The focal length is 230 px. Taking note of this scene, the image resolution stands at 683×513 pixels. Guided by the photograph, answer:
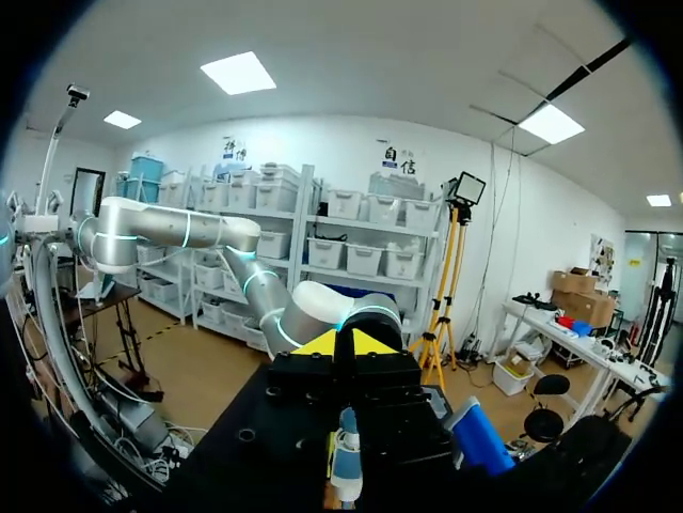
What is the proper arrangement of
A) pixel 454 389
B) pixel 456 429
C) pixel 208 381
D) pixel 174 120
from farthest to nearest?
1. pixel 174 120
2. pixel 454 389
3. pixel 208 381
4. pixel 456 429

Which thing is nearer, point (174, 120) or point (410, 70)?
point (410, 70)

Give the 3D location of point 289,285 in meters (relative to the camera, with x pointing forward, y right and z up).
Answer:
(1.892, -0.490, -0.311)

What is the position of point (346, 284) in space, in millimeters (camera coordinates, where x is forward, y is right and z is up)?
(2394, -1, -373)

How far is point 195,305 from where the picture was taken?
207.1 centimetres

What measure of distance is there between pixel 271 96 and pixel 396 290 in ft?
8.30

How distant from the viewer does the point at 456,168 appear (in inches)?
87.29

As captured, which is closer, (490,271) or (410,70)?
(410,70)

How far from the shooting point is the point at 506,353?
1.91 metres

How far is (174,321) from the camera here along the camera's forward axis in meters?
2.02

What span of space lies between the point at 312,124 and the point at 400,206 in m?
1.45

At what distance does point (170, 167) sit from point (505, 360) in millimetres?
5025

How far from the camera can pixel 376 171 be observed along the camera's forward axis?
229.0 cm

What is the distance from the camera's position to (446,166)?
2225 millimetres

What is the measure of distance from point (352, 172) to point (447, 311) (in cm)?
170.1

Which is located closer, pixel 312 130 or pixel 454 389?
pixel 454 389

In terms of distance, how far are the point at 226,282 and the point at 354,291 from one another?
1309 millimetres

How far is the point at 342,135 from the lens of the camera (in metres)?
2.29

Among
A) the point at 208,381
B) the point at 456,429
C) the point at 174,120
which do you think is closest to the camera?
the point at 456,429

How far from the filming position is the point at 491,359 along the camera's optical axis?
2062 millimetres

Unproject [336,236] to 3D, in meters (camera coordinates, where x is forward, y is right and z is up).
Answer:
(2.243, -0.096, 0.131)

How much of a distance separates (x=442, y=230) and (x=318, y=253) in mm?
1044

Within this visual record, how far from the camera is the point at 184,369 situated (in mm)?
1337
